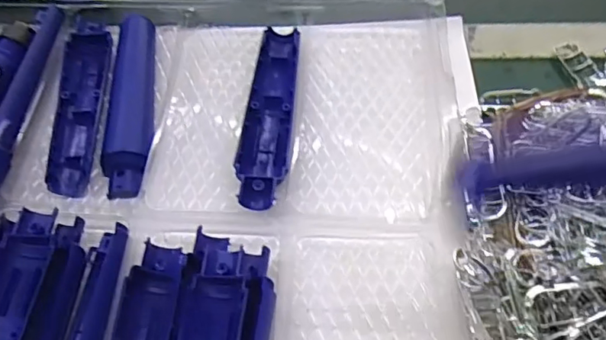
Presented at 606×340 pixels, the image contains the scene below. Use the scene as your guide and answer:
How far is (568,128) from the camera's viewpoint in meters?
0.370

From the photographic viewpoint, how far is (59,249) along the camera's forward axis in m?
0.352

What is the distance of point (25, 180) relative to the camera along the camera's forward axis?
0.406 meters

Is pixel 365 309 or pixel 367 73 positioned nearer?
pixel 365 309

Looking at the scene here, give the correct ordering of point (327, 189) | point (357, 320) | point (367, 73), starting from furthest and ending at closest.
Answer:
1. point (367, 73)
2. point (327, 189)
3. point (357, 320)

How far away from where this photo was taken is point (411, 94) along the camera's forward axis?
42.8cm

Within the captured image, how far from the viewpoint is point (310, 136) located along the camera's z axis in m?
0.418

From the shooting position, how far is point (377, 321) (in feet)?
1.153

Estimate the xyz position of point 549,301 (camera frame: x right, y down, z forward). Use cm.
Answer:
(14.3, 7.6, 31.5)

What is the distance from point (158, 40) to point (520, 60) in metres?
0.305

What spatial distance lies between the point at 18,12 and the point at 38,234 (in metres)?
0.221

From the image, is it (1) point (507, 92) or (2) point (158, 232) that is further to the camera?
(1) point (507, 92)

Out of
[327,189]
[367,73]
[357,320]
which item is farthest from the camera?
[367,73]

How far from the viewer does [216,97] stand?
44.0 cm

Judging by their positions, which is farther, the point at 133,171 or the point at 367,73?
the point at 367,73

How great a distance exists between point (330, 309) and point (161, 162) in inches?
6.48

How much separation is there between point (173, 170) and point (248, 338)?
148mm

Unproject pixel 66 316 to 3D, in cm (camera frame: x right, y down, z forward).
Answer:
(-14.9, 9.2, 34.4)

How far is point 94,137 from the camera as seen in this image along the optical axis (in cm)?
41.7

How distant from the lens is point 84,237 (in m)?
0.374

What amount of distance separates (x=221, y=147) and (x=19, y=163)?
151 millimetres

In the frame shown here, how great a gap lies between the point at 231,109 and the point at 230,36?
0.257 ft

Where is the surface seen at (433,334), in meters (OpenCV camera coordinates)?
(0.082, 0.104, 0.344)
